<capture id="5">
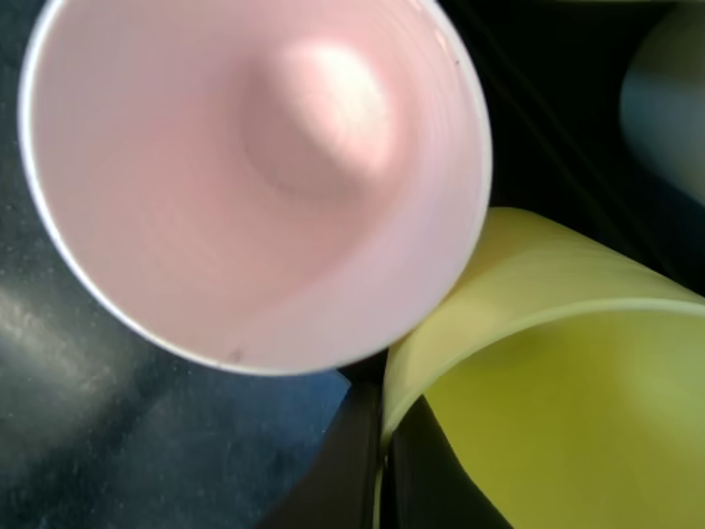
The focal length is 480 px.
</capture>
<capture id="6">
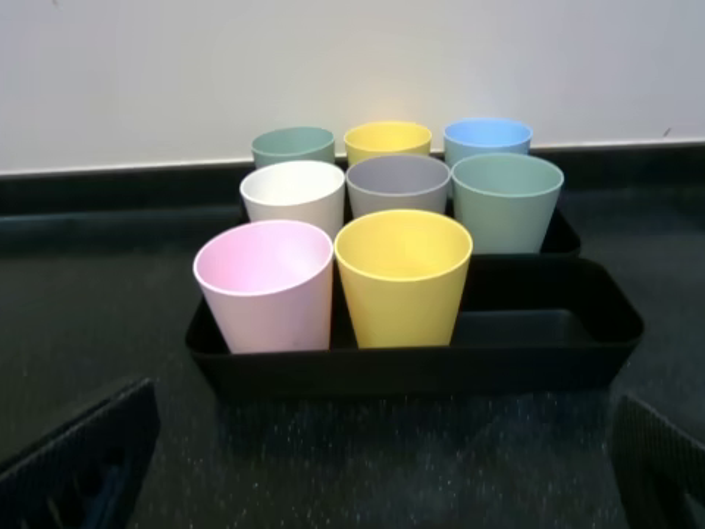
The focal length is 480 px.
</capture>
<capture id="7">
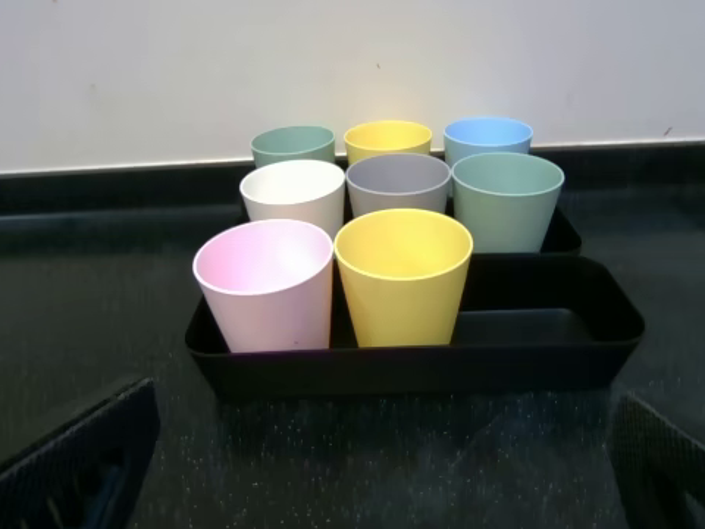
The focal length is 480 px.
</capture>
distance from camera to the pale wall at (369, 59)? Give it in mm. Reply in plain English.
Roughly 436 mm from the viewpoint.
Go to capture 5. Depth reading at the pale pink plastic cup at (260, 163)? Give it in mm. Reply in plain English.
It's about 126 mm away.
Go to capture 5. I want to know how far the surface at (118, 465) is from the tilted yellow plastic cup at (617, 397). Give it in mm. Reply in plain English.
203 mm or so.
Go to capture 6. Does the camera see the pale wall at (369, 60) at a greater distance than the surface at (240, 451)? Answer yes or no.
yes
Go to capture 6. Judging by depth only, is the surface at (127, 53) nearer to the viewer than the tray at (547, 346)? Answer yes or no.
no
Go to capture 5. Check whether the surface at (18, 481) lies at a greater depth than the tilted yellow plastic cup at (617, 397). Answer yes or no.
yes
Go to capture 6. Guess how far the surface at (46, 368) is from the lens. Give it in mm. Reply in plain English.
Approximately 328 mm.
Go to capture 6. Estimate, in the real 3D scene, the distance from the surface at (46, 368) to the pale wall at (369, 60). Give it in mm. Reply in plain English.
About 360 mm.
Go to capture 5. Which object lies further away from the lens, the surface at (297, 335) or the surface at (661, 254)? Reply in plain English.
The surface at (661, 254), I'd say.
